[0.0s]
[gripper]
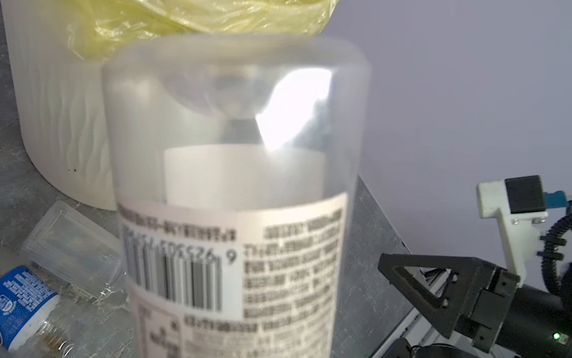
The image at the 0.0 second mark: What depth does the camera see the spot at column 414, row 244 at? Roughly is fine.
Approx. 728 mm.
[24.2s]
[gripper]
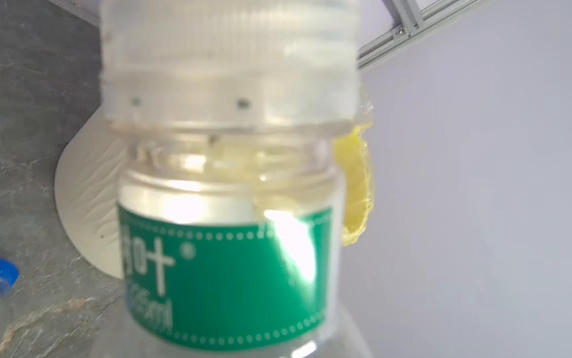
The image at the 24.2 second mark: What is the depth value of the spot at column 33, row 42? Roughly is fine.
Approx. 422 mm.
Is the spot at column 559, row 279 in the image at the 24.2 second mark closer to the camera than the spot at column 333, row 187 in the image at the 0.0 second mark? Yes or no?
No.
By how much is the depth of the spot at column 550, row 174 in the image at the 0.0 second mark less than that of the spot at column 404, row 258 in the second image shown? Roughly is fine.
153 mm.
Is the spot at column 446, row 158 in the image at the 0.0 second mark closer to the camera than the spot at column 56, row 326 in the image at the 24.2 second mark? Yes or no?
No.
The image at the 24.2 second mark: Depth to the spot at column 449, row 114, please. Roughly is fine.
Approx. 773 mm.
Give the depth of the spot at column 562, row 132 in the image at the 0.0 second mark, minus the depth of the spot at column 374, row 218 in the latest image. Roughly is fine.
-210 mm.
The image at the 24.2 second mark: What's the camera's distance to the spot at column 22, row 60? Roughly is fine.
Approx. 400 mm.
